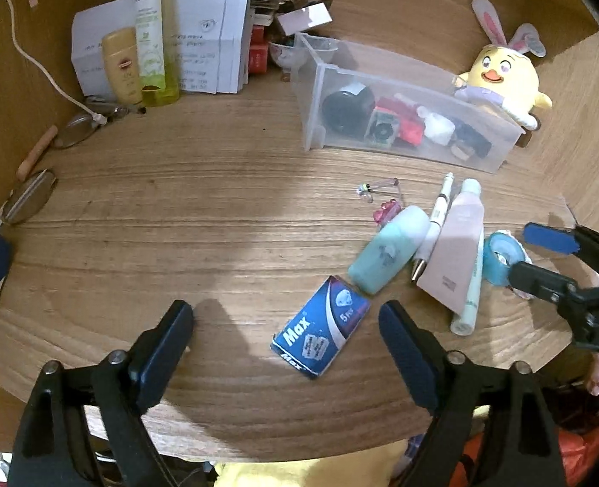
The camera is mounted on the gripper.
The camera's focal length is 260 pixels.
Q: From this vantage point, how far off is the blue Max box at (322, 328)?
A: 11.8 cm
Q: From this vantage point, how far off is the teal bottle at (388, 250)?
A: 14.3 cm
Q: From this vantage point, how far off is the pale green tube at (471, 299)?
A: 12.8 cm
Q: From this vantage point, how far off is the white pen at (435, 226)?
A: 16.6 cm
Q: From this vantage point, how far off is point (121, 134)?
A: 20.5 cm
Q: From this vantage point, how far off is the pink tube at (457, 252)?
A: 14.6 cm
Q: How far does point (391, 131) lie from the point of view of this shot?
A: 20.7 cm
Q: Work out how far point (470, 230) is from the camera's viewpoint.
A: 16.1 cm
